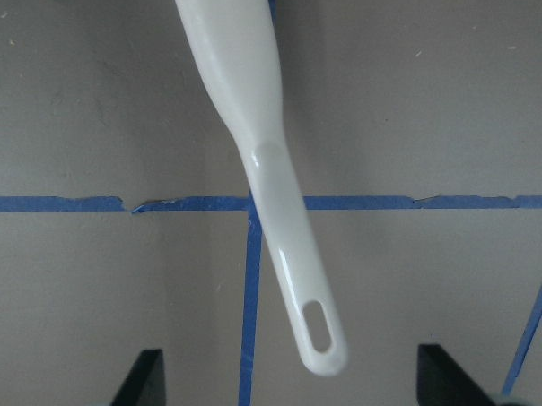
Q: Am I to the right of the brush handle @ <228, 25>, meaning I should slide left?
A: Yep
Q: Depth to the brush handle @ <228, 25>, please. In metres, please.
A: Approximately 0.178 metres
